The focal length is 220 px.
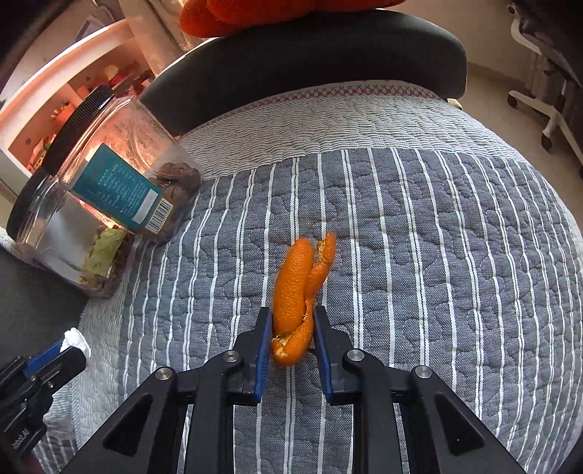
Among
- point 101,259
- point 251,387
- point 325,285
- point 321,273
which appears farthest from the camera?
point 101,259

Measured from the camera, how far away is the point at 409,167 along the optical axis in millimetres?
155

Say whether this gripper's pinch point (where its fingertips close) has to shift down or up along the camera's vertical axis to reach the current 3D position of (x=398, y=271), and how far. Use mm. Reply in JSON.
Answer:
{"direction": "up", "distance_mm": 27}

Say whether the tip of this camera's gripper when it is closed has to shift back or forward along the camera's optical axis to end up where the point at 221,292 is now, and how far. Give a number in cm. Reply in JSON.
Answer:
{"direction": "forward", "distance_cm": 3.5}

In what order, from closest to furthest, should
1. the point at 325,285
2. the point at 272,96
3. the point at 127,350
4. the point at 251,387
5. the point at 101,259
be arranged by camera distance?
1. the point at 251,387
2. the point at 325,285
3. the point at 127,350
4. the point at 101,259
5. the point at 272,96

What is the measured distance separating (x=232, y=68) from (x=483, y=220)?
34.6cm

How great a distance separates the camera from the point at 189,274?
17.8 cm

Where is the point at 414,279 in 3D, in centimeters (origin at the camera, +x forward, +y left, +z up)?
(13.2, -8.0, -1.6)

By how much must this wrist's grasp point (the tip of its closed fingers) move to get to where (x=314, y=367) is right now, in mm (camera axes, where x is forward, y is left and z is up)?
(1, -13, -34)

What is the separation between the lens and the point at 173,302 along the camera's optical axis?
17.2 cm

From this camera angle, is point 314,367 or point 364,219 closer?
point 314,367

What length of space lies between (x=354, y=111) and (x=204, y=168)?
0.179 meters

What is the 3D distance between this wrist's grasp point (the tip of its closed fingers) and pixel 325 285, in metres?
0.032

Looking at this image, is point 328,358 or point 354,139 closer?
point 328,358

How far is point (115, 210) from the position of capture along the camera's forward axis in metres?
0.140

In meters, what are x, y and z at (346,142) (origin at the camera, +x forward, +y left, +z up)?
(0.181, -0.048, 0.103)

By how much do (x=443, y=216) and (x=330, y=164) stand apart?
0.099m

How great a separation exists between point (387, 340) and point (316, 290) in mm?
56

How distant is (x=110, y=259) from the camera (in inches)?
7.73

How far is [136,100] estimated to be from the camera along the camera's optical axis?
11.8 centimetres

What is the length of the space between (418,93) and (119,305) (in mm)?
444

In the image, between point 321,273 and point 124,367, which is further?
point 124,367

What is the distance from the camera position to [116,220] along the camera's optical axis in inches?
6.07

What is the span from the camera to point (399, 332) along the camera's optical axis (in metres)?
0.123

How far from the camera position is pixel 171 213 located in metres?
0.190

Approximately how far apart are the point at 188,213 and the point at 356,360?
0.203 meters

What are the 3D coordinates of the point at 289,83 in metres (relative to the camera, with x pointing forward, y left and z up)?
(0.241, 0.005, 0.236)
